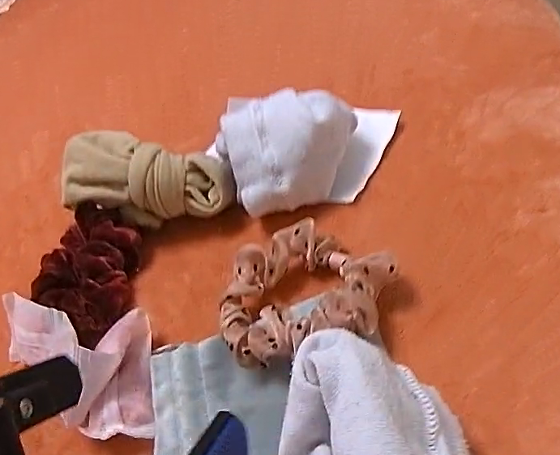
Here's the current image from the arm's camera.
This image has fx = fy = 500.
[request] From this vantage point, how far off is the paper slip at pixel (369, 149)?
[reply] ~271 mm
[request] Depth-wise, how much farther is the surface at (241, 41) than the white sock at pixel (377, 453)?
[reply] ~336 mm
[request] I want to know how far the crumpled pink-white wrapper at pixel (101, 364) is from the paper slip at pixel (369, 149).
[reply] ~174 mm
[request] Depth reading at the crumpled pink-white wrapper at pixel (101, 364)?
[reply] ~199 mm
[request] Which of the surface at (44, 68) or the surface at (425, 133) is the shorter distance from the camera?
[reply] the surface at (425, 133)
